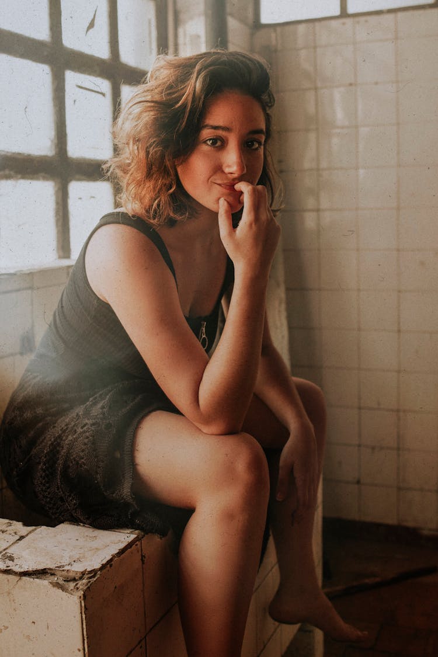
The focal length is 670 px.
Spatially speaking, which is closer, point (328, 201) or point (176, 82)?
point (176, 82)

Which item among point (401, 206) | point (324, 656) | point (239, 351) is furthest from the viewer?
point (401, 206)

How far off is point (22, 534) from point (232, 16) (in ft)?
5.92

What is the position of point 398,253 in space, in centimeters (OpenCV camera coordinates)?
(61, -26, 231)

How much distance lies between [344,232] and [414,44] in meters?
0.64

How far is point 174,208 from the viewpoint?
1197mm

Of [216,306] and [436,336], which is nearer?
[216,306]

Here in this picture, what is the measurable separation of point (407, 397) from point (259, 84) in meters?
1.50

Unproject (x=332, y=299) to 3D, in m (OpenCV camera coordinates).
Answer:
(0.41, -0.10, 2.42)

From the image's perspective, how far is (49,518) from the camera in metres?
1.14

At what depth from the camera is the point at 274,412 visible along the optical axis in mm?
1313

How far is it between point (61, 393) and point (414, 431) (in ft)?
5.23

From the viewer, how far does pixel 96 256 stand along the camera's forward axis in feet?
3.60

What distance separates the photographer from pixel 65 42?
1463 millimetres

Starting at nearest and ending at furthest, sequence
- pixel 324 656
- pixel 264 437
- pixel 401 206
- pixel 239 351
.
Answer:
1. pixel 239 351
2. pixel 264 437
3. pixel 324 656
4. pixel 401 206

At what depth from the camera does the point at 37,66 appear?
1.39 m

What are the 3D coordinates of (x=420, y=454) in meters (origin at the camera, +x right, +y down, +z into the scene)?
(0.72, 0.45, 2.40)

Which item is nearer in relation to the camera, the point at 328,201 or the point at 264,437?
the point at 264,437

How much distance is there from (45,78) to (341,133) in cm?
119

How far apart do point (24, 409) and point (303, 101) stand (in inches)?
63.6

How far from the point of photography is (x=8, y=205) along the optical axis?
1318 mm

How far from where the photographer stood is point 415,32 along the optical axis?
217 cm

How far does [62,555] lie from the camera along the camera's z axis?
0.93 metres
